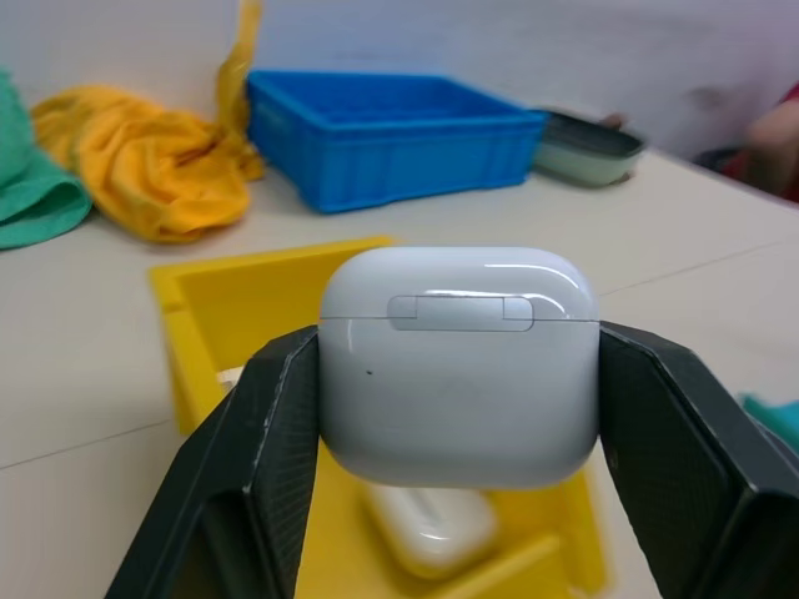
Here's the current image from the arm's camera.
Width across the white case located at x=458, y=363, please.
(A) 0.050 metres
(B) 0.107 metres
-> (A) 0.050 metres
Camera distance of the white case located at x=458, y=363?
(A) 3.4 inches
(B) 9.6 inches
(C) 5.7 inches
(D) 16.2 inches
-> (A) 3.4 inches
